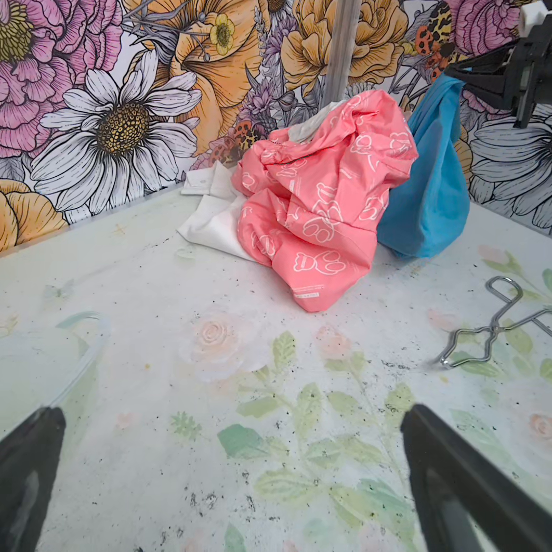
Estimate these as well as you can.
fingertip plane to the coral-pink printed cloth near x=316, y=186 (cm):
39.1
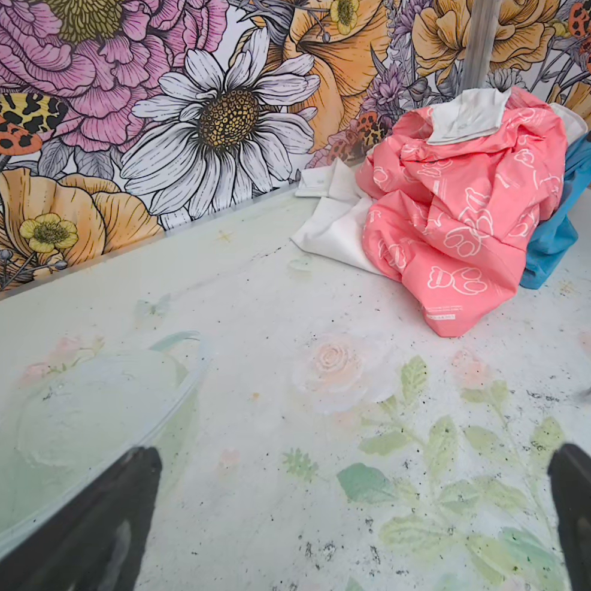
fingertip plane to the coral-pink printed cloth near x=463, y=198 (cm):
37.4
